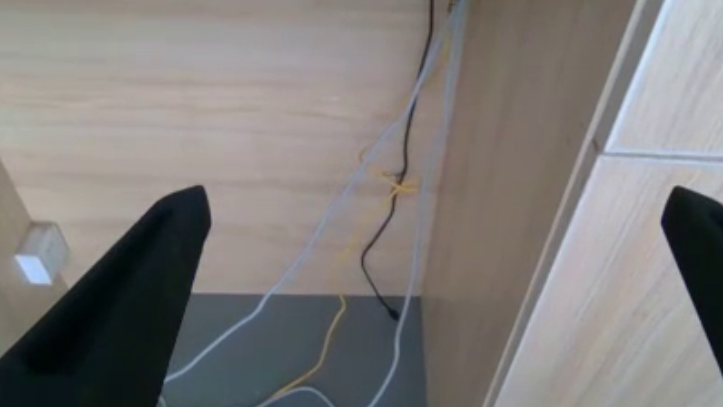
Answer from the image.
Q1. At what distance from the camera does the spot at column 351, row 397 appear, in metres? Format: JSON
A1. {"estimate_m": 1.093}

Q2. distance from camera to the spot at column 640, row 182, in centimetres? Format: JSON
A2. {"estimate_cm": 37.1}

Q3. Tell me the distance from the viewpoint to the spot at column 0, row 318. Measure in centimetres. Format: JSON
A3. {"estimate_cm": 102.1}

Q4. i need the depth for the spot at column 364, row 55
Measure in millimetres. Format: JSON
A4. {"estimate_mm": 865}

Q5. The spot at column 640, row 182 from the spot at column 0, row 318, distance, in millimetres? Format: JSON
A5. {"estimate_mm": 1018}

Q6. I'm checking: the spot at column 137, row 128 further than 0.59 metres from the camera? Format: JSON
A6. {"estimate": true}

